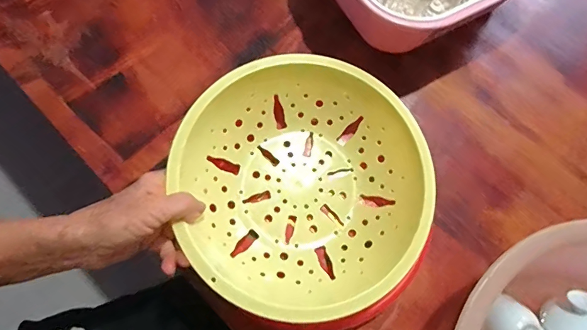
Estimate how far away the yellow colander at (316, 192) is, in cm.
42.0
